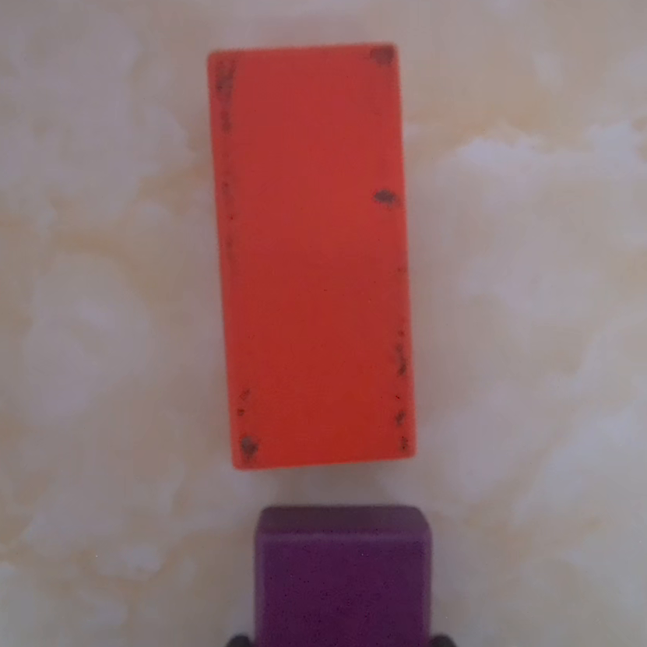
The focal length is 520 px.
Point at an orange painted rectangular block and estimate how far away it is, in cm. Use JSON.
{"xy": [307, 137], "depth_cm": 8.1}
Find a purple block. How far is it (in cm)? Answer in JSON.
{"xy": [339, 561], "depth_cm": 8.4}
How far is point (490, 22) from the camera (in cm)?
9.5
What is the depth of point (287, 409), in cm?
8.3
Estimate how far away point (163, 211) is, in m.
0.09
